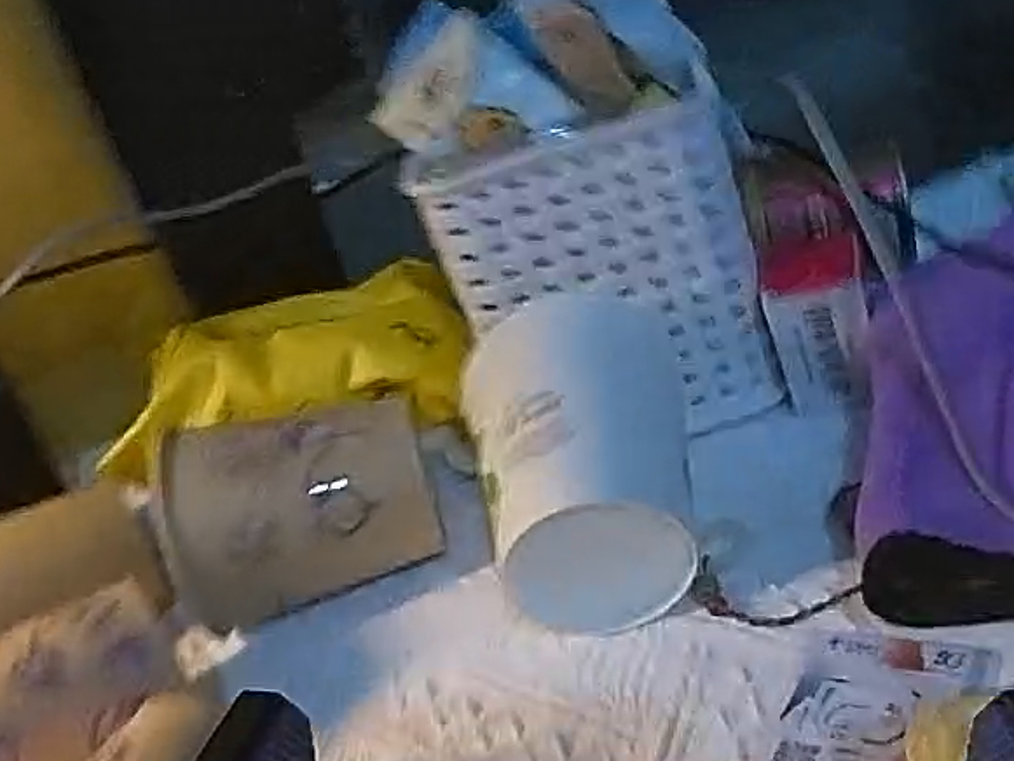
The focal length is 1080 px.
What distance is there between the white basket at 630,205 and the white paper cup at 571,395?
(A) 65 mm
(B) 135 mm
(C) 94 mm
(A)
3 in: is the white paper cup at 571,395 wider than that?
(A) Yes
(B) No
(B)
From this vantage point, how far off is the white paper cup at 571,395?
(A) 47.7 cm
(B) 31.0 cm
(B)
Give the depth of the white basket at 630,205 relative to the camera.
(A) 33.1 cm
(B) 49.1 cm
(A)
